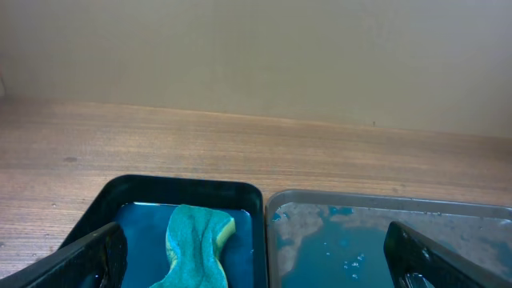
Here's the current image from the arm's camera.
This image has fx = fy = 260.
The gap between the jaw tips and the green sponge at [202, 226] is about 7.7 inches.
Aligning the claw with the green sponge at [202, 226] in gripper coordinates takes 2.2 inches to the left and 5.0 inches down.
